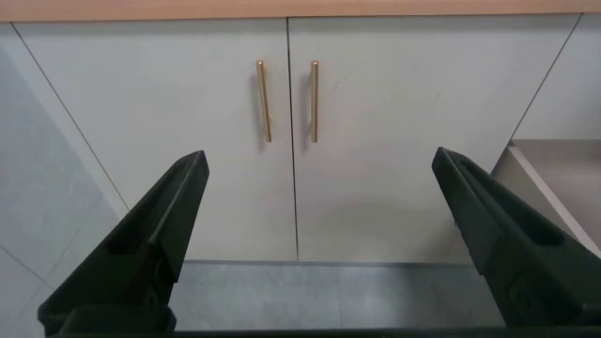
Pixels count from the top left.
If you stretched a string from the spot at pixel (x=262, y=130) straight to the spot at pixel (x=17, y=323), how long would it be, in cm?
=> Somewhere around 53.8 cm.
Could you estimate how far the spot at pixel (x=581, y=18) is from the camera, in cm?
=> It's roughly 44.9 cm from the lens.
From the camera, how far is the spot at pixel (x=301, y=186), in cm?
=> Looks like 70.4 cm.
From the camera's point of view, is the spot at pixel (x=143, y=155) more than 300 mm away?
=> yes
